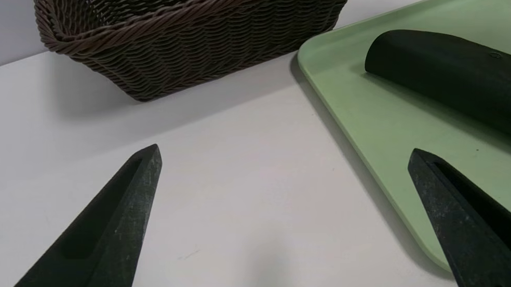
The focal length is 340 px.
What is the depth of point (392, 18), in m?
0.362
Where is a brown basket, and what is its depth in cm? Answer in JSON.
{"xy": [165, 33], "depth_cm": 26.7}
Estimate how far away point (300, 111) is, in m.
0.313
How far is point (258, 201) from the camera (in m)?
0.264
